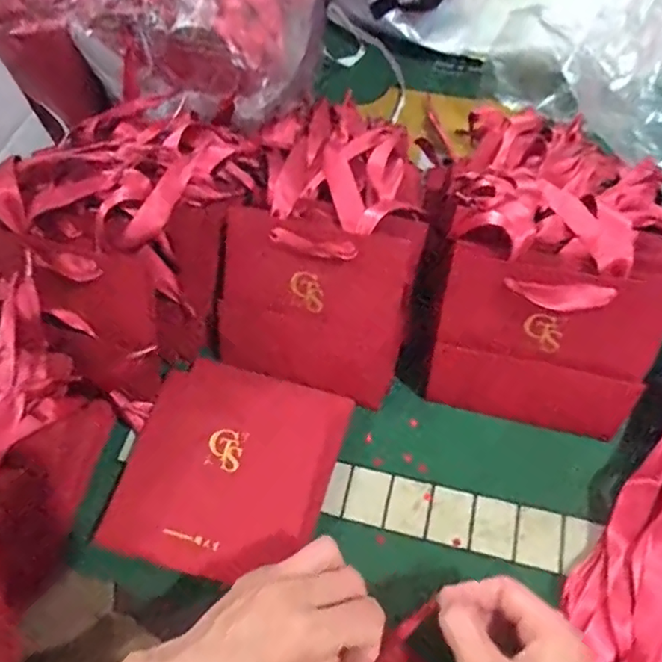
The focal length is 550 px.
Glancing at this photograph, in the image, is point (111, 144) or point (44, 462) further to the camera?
point (111, 144)

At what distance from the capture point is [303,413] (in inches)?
16.54

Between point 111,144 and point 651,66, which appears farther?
point 651,66

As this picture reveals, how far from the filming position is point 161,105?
0.452 meters

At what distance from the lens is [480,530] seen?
1.304 feet

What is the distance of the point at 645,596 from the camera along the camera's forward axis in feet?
1.159

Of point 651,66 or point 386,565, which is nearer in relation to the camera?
point 386,565

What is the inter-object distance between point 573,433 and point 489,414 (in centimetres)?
6.3

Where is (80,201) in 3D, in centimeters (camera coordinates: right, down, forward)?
(-17.7, -9.2, 39.1)

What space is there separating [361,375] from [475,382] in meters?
0.089

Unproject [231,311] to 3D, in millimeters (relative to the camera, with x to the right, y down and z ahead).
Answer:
(-78, -15, 431)

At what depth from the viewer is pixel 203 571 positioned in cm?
38.3

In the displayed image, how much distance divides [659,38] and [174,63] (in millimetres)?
426

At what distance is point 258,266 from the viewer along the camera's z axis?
422 millimetres

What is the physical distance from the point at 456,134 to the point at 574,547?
1.346 ft

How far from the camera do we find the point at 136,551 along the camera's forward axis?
15.55 inches

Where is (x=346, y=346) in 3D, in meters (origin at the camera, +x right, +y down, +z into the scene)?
(0.012, 0.012, 0.433)

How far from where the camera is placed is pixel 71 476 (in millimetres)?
410

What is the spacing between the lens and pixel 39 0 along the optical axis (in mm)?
443

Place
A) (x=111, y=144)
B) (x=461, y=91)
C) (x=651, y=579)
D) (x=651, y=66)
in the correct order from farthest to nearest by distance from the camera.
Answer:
(x=461, y=91), (x=651, y=66), (x=111, y=144), (x=651, y=579)

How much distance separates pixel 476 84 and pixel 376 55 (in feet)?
0.400

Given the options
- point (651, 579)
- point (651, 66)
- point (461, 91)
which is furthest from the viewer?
point (461, 91)

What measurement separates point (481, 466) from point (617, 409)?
0.351ft
